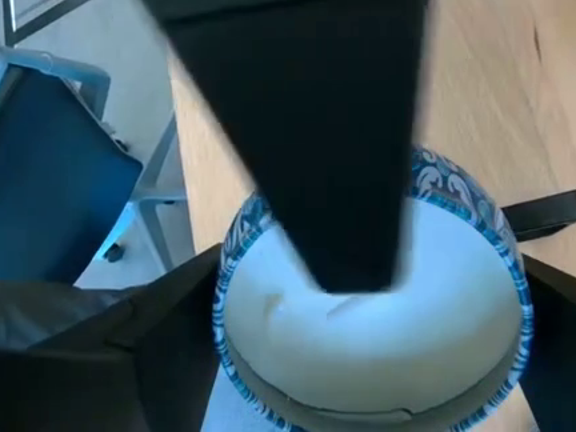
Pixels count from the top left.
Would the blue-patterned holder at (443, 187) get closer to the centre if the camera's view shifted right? yes
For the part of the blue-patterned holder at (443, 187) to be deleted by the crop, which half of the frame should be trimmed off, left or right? right
